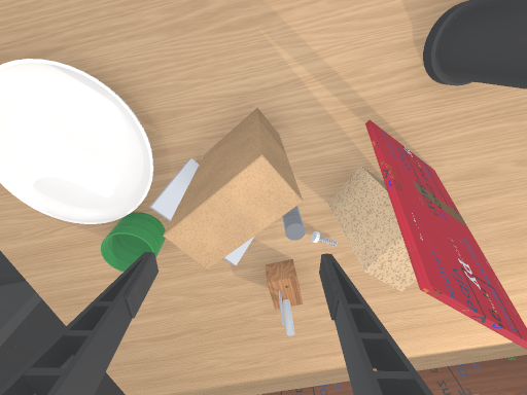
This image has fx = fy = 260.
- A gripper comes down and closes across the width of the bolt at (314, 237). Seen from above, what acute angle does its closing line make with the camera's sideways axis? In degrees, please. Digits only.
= 63
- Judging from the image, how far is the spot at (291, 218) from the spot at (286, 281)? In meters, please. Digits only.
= 0.13
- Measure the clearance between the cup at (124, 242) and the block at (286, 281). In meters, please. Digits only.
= 0.18
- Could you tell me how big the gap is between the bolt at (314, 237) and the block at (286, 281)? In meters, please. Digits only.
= 0.05
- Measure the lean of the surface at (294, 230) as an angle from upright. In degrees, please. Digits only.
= 89
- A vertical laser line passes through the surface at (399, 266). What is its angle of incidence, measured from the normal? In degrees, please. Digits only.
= 0
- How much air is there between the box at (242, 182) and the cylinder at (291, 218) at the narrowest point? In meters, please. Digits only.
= 0.09
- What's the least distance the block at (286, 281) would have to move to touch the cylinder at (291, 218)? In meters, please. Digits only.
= 0.09
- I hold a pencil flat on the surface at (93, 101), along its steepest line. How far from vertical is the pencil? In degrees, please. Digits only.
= 90
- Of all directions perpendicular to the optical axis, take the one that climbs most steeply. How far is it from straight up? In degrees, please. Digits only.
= 62
